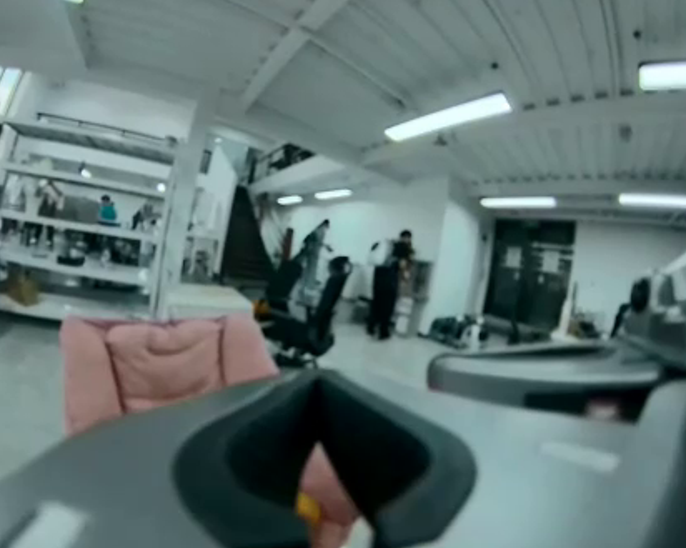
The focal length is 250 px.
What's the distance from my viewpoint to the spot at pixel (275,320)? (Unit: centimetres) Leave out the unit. 210
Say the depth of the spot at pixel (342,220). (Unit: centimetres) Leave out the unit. 548
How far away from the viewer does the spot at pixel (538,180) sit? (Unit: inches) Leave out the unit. 135
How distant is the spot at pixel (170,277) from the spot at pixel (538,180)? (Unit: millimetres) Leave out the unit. 5311
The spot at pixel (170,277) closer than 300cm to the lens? yes
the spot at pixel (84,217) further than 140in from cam no
